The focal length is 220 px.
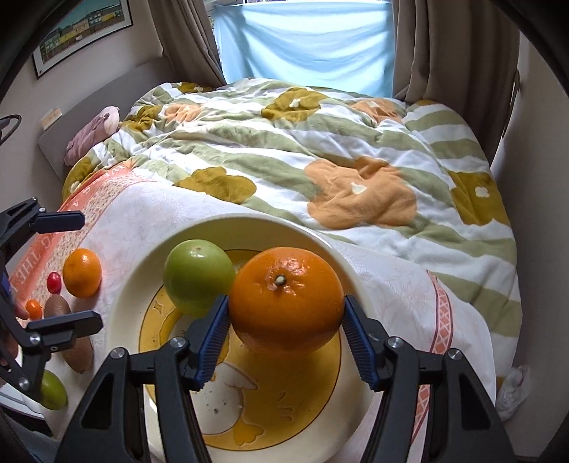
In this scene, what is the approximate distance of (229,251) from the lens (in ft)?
0.593

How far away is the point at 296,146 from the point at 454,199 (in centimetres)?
44.9

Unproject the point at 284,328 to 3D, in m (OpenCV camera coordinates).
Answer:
(0.000, 0.037, 0.091)

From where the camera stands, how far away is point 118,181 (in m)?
0.314

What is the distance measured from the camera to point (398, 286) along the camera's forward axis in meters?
0.159

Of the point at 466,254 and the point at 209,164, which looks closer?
the point at 466,254

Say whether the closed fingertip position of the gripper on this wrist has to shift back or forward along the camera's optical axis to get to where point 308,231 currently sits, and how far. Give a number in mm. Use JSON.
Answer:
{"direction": "forward", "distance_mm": 24}

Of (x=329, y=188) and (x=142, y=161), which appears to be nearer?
(x=329, y=188)

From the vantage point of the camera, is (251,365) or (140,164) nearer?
(251,365)

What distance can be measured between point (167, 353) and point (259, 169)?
517mm

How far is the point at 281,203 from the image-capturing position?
460 millimetres

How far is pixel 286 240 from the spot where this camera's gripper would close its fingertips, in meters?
0.050

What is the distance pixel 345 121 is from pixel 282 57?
0.894 meters

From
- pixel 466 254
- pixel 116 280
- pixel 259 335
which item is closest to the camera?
pixel 259 335

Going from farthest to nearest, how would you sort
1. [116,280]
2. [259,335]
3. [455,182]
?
[455,182], [116,280], [259,335]

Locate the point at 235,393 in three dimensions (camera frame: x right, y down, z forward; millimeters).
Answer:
(-33, 101, 120)

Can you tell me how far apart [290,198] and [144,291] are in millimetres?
368

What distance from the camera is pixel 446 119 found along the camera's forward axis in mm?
519

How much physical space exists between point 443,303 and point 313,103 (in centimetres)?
71.6

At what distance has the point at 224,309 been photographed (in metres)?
0.102

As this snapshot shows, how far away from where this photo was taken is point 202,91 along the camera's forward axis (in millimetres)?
1099

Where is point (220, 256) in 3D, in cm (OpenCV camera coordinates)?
(-4.1, 0.8, 13.6)

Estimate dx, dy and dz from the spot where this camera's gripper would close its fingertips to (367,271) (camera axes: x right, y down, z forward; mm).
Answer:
(68, -13, 44)

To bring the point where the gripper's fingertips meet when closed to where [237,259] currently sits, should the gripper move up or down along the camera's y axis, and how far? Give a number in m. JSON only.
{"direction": "up", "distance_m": 0.023}

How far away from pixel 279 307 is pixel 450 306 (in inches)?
6.06

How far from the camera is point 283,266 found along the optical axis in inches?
4.02

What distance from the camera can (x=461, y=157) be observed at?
487 mm
